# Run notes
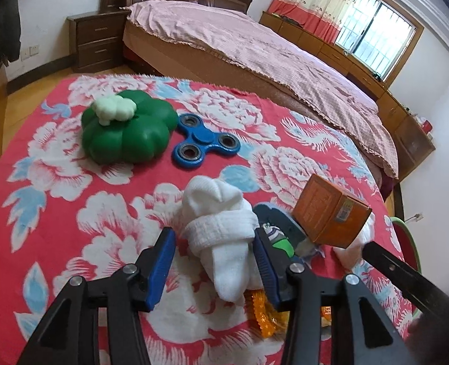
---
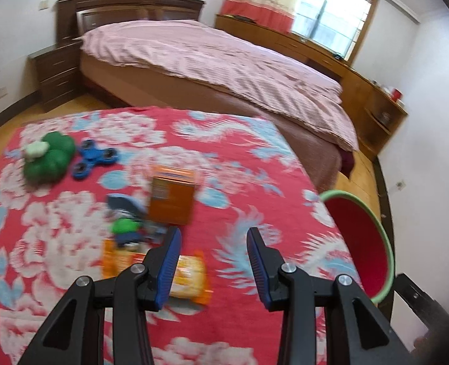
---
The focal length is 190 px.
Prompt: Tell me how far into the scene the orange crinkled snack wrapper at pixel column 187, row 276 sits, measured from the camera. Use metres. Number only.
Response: 0.148

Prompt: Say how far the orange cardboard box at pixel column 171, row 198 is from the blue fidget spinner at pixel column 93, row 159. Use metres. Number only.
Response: 0.145

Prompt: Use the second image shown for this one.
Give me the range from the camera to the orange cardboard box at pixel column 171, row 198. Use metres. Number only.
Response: 0.163

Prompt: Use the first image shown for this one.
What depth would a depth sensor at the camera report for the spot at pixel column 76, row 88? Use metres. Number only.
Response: 0.184

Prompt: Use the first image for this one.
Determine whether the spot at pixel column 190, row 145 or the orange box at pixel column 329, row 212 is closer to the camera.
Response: orange box at pixel column 329, row 212

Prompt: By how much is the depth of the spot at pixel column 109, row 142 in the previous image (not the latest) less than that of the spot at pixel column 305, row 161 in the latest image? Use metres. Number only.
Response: 0.580

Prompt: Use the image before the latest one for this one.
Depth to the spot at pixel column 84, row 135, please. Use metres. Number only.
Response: 0.125

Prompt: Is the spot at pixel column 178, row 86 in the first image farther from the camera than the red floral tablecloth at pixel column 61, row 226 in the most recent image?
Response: yes

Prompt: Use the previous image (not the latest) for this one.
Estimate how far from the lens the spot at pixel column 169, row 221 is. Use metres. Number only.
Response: 0.134

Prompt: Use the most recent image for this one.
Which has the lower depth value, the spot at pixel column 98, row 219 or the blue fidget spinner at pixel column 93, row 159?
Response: spot at pixel column 98, row 219

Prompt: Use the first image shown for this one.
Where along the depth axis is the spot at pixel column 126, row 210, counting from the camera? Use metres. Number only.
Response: 0.127

